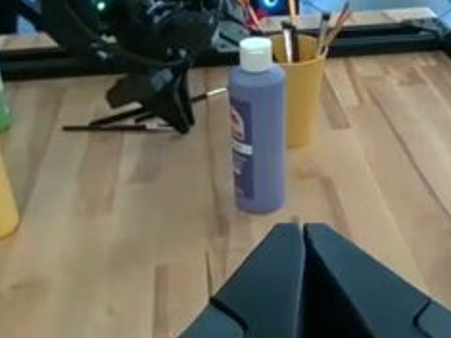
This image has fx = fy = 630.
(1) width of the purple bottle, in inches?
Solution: 1.8 inches.
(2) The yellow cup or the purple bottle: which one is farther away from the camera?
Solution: The yellow cup.
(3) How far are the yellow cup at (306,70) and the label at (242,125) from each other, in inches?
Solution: 4.9 inches.
